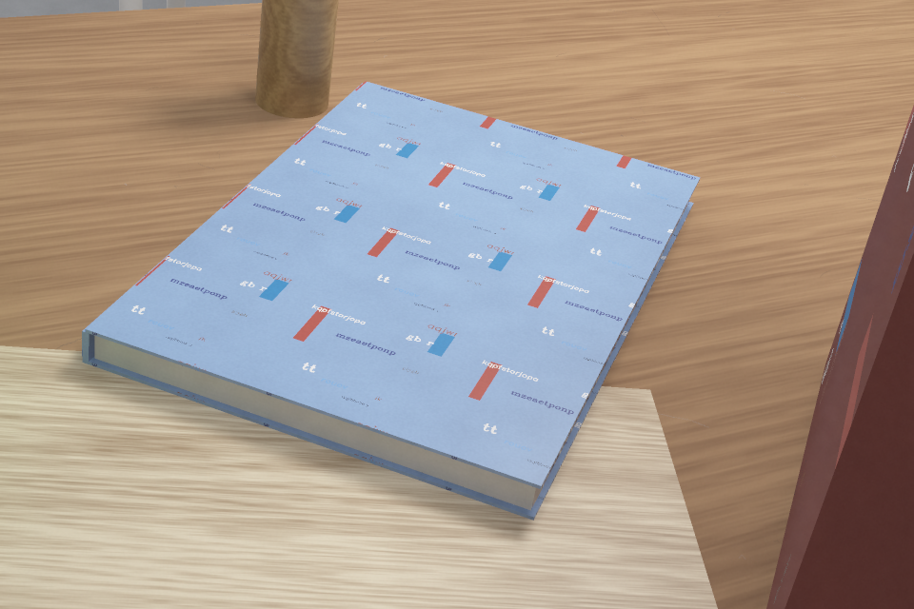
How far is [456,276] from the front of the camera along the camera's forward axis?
0.426 m

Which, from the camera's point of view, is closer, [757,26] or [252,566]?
[252,566]

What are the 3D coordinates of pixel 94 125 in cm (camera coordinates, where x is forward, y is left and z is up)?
(49.7, 12.3, 6.1)

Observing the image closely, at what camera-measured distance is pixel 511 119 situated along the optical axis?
21.50 inches

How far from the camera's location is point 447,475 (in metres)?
0.363

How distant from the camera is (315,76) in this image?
516 mm

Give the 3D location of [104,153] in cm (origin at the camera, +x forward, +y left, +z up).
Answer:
(48.1, 11.6, 5.0)

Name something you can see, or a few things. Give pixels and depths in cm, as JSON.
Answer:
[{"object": "book", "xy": [410, 293], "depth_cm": 41.5}]

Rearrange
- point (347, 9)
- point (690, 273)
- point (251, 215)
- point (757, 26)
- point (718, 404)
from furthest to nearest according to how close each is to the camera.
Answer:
point (757, 26) > point (347, 9) > point (690, 273) > point (251, 215) > point (718, 404)

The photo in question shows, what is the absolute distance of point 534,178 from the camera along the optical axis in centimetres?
48.4

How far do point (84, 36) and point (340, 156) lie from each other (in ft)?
0.457

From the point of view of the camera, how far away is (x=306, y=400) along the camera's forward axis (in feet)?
1.205

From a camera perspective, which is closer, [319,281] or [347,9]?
[319,281]

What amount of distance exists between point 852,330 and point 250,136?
240mm

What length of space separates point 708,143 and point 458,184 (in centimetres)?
12.5

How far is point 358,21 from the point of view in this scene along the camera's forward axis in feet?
1.981

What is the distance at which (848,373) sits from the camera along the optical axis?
0.307 meters

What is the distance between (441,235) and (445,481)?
0.104m
